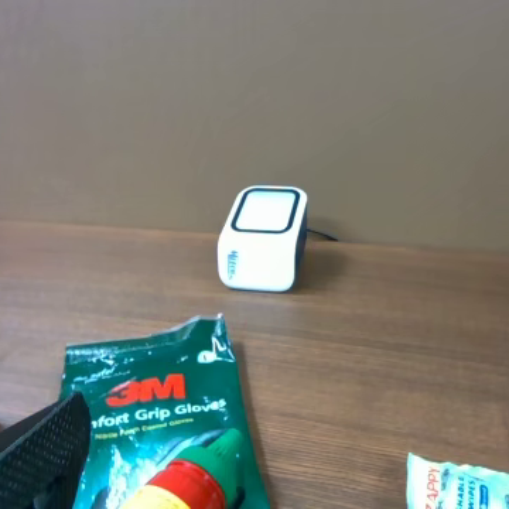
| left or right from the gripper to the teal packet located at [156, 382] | left |
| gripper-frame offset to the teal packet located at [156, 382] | 12.3 cm to the left, 17.0 cm down, 21.1 cm forward |
